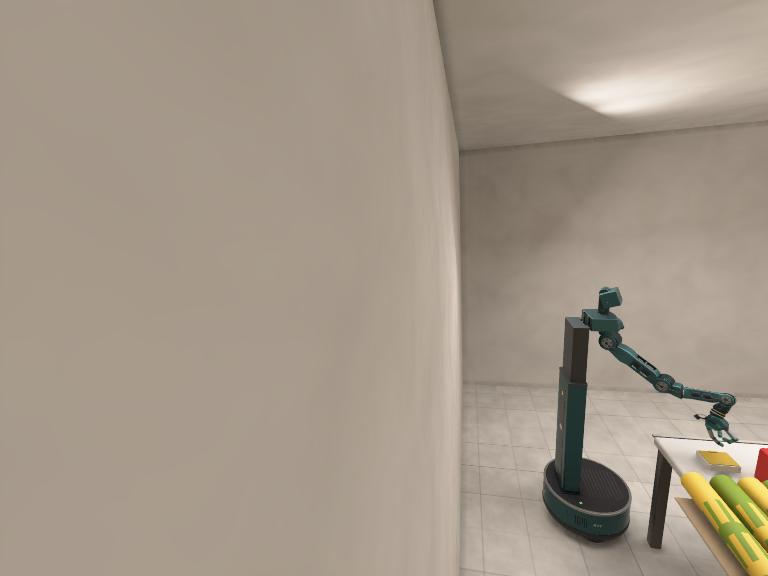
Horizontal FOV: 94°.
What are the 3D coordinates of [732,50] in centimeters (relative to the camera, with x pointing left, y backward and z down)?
(-133.9, -137.3, -91.3)

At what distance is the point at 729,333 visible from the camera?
361.6 centimetres

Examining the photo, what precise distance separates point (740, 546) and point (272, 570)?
6.878ft

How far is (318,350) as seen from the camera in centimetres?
18.6

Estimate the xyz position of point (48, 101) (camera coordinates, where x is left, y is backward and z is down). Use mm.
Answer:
(63, -67, -35)

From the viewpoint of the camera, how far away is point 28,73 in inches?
2.52

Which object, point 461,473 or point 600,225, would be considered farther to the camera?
point 600,225

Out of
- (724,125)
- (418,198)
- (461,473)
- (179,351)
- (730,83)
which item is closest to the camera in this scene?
(179,351)

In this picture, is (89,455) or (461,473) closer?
(89,455)

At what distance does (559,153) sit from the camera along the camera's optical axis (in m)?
3.56

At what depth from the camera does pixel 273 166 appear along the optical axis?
0.14 meters

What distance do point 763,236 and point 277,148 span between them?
15.920 feet

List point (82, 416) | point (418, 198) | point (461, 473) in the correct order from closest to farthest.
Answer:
point (82, 416) → point (418, 198) → point (461, 473)

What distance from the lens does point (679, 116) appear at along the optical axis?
2673 mm

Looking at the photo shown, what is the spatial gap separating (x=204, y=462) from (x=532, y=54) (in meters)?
1.58

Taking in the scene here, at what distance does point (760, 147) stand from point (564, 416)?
10.386 ft

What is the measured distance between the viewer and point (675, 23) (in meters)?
1.11

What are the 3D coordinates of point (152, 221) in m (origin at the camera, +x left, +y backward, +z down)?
(0.058, -0.089, -0.017)

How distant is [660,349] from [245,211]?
4779 mm

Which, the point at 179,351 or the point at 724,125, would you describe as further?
the point at 724,125

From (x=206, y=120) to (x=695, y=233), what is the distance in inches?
180.65

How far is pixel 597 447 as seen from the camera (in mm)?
3152

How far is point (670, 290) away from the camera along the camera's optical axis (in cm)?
364.0
